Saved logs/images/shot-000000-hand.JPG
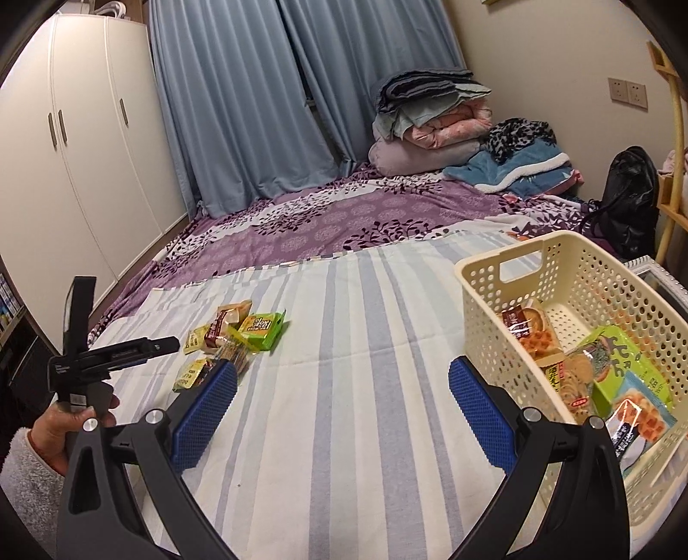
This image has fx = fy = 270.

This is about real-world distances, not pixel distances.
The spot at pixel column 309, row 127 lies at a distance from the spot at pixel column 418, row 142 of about 57.7 centimetres.
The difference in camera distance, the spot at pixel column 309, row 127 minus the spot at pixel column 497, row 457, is 115.4 centimetres.
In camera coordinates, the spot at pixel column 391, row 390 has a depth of 26.0 centimetres.
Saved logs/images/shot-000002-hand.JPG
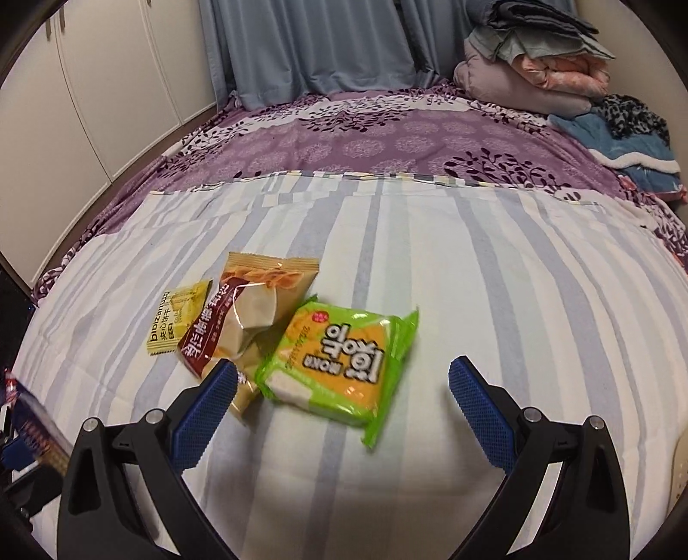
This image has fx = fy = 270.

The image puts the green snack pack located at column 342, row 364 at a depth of 12.5 centimetres.
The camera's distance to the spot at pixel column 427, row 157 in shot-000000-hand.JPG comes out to 110.4 centimetres.
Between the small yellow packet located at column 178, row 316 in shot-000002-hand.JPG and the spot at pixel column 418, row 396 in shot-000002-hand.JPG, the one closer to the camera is the spot at pixel column 418, row 396 in shot-000002-hand.JPG.
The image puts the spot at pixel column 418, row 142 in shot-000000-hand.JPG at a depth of 106.0 centimetres.
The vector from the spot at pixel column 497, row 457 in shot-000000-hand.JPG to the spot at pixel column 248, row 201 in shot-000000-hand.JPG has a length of 159.7 centimetres.
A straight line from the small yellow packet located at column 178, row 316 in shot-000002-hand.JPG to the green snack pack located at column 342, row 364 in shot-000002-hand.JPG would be 14.4 centimetres long.
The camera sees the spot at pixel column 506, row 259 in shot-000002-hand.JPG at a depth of 19.1 centimetres.
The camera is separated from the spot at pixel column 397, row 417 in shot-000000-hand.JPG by 23.1 centimetres.
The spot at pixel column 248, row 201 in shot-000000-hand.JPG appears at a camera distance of 143.5 centimetres.
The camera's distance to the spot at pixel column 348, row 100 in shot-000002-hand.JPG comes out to 84.8 centimetres.
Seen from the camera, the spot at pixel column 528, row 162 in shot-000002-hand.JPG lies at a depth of 44.4 centimetres.
